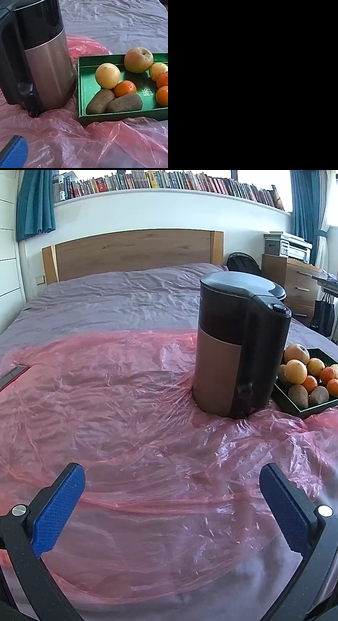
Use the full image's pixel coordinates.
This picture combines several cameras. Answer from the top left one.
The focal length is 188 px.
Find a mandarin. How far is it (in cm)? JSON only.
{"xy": [126, 89], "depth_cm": 36.7}
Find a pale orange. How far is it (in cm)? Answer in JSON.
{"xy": [107, 75], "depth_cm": 36.9}
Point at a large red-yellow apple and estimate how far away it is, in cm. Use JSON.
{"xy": [138, 59], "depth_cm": 44.4}
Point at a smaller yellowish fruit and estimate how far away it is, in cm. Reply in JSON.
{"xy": [159, 70], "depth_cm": 42.8}
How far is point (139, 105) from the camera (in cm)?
34.0
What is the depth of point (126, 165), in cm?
25.2
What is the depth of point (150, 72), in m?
0.443
